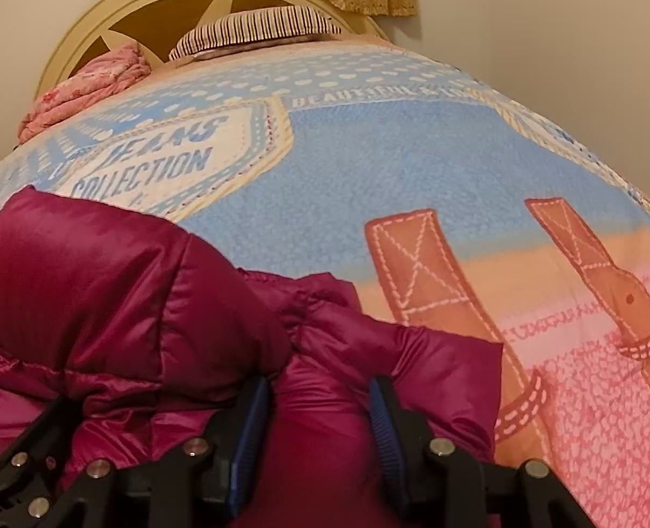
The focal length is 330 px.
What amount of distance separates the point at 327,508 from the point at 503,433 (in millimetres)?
70

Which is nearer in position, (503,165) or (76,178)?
(503,165)

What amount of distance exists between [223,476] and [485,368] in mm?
93

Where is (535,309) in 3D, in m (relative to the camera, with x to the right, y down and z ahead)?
(0.101, 0.019, 0.132)

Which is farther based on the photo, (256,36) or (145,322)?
(256,36)

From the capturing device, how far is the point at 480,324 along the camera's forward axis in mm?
130

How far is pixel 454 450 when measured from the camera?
6.5cm

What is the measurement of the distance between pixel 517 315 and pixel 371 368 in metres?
0.079

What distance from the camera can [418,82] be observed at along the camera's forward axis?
444 mm

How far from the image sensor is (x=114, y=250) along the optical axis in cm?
8.5

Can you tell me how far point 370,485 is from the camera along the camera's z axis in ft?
0.250

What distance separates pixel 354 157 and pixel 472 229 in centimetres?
11.2

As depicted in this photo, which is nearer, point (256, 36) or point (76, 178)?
point (76, 178)

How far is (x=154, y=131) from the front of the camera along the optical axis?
36.3 centimetres

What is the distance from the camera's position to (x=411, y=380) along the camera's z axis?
0.104 metres

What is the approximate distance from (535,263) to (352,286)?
10.6cm

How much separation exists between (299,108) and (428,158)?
0.180 metres

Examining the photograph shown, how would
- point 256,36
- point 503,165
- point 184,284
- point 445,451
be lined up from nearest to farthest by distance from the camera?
point 445,451 → point 184,284 → point 503,165 → point 256,36

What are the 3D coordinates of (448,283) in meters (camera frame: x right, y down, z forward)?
(0.059, 0.008, 0.148)

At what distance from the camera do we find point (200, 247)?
0.321 feet

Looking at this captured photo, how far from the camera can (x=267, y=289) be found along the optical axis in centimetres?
12.7

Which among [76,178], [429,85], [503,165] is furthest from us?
[429,85]

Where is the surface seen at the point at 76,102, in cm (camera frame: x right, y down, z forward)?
(-87.6, -61.9, 81.6)
